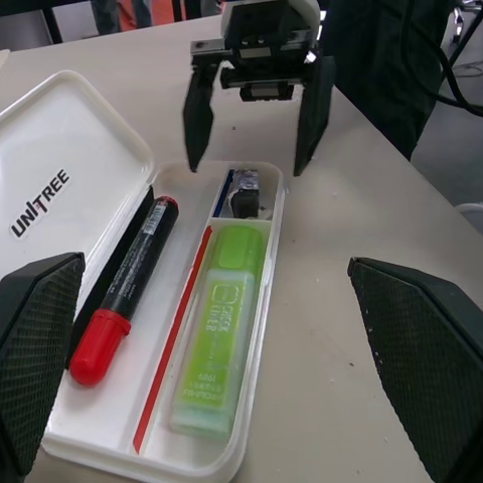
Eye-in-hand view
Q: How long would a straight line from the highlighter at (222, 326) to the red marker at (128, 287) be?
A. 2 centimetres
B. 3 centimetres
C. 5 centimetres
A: C
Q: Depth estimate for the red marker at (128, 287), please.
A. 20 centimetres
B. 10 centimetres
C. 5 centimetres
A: A
